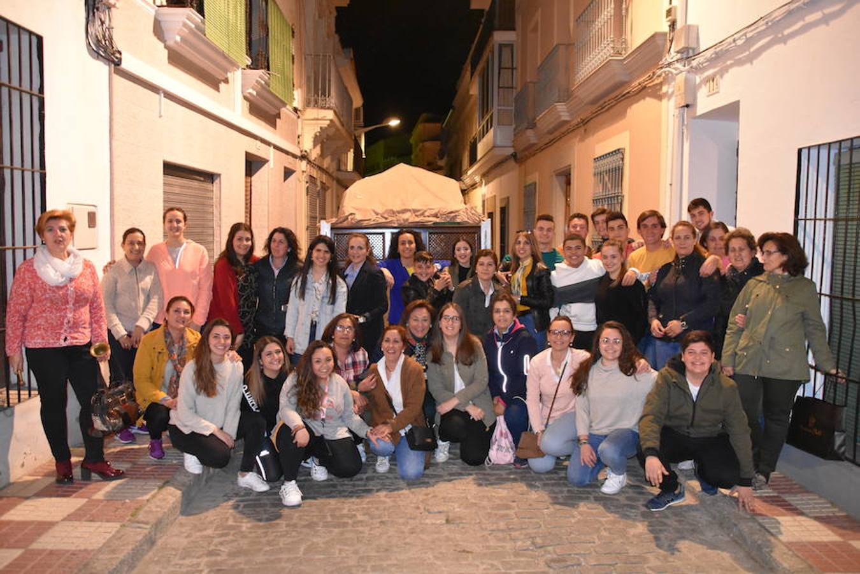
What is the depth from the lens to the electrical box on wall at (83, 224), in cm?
612.5
